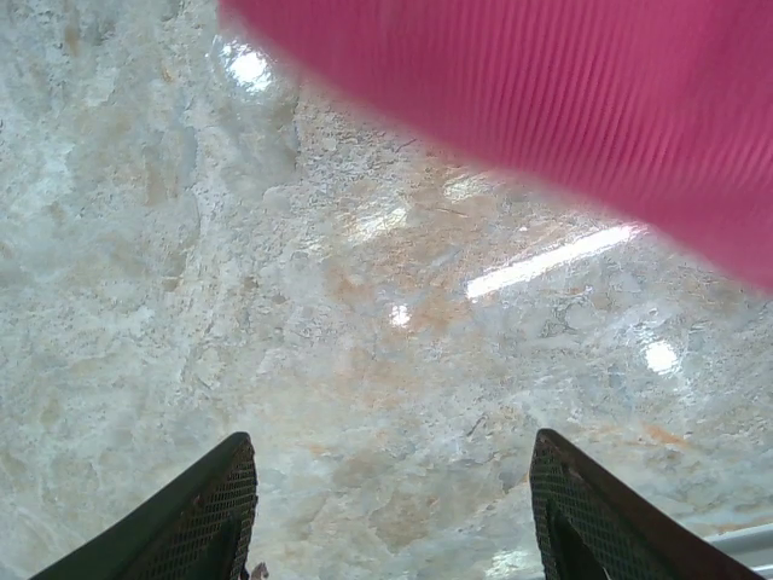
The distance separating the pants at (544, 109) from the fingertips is 11.5 centimetres.
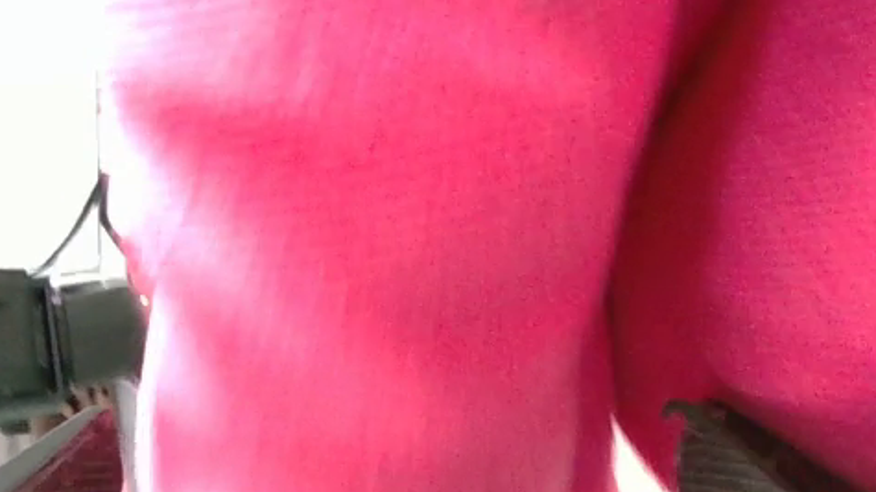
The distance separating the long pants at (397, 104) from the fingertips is 4.8 centimetres.
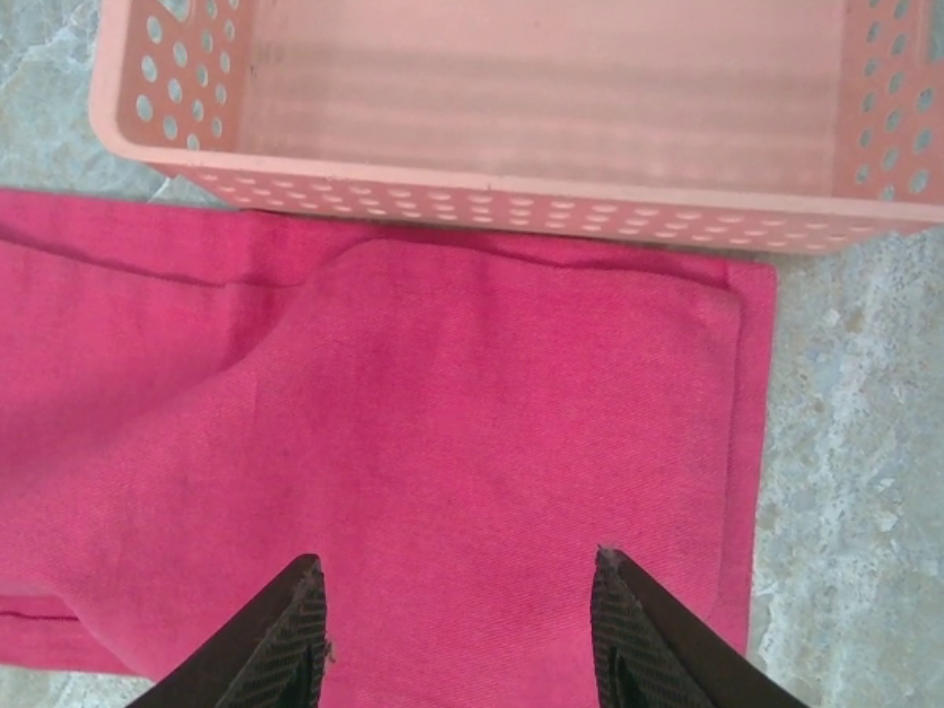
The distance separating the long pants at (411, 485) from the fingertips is 17.8 centimetres.
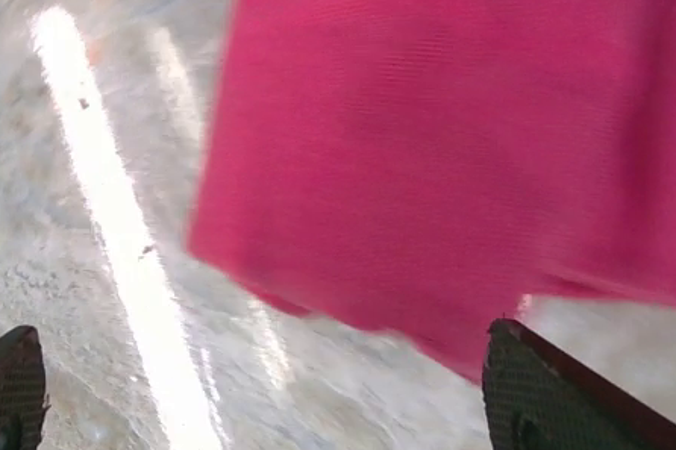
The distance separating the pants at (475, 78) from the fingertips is 8.2 centimetres.
